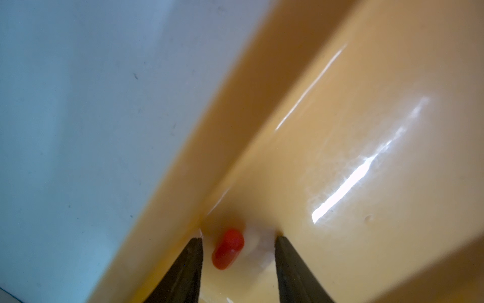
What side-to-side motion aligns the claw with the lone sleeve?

Left: 0.6 cm.

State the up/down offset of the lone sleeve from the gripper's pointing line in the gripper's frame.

Down: 0.2 cm.

